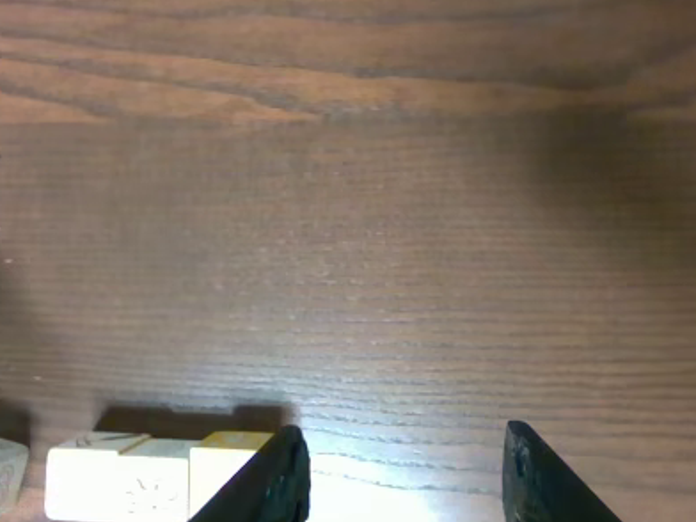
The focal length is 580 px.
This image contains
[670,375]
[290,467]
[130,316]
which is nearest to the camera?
[290,467]

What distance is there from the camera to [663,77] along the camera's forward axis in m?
0.247

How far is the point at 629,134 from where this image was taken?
0.248 m

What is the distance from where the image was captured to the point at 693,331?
239mm

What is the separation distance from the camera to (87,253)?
28.5cm

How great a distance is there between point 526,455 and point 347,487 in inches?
7.64

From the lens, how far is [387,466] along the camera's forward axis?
0.257m

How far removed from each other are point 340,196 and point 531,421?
13.3 cm

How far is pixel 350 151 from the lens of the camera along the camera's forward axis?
0.267 meters

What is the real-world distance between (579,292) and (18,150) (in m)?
0.275

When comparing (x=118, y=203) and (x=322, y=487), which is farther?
(x=118, y=203)

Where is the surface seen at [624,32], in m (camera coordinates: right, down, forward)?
(0.125, -0.103, 0.251)

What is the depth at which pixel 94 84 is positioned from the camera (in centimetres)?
28.9

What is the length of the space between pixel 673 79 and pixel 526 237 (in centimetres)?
9.7

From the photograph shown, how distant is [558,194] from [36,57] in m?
0.260

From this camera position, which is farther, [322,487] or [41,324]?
[41,324]

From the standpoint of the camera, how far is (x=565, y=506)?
0.218ft

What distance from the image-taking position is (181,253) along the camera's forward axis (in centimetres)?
27.7

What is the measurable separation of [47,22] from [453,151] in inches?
8.30

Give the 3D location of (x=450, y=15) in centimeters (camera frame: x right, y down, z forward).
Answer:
(4.8, -11.4, 26.4)

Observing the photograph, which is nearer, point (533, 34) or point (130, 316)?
point (533, 34)

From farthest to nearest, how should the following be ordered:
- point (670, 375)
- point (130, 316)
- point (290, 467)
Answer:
point (130, 316) → point (670, 375) → point (290, 467)

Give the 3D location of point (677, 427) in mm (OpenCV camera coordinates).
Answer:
(143, 72, 238)
